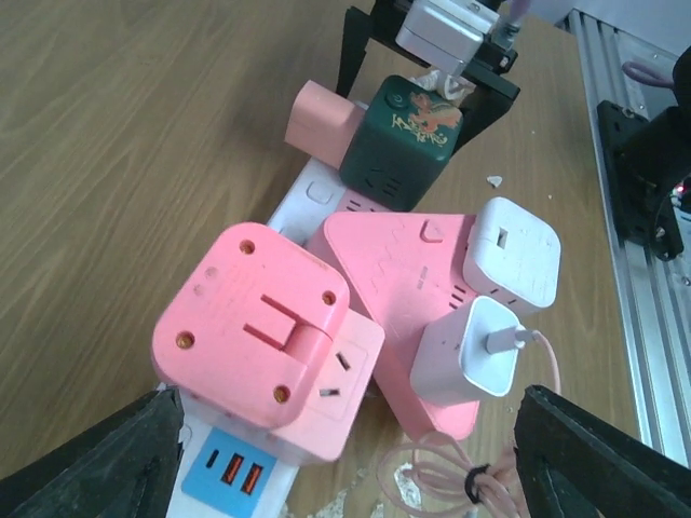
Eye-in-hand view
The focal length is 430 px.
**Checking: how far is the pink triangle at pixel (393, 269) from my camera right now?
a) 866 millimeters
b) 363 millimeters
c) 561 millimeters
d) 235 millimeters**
d)

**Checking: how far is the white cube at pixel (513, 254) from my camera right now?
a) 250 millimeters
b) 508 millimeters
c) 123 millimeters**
a)

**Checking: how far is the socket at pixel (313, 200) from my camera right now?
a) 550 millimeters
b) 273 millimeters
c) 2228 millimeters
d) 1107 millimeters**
b)

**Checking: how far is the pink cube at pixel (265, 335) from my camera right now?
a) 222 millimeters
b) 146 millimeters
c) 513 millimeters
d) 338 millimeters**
b)

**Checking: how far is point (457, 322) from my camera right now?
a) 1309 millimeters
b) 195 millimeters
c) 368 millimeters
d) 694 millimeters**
b)

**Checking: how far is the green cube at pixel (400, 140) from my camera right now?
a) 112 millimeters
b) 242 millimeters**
b)

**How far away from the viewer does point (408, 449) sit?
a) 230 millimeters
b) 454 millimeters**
a)

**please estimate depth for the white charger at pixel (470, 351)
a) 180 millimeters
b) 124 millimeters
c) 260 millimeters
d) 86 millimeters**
a)

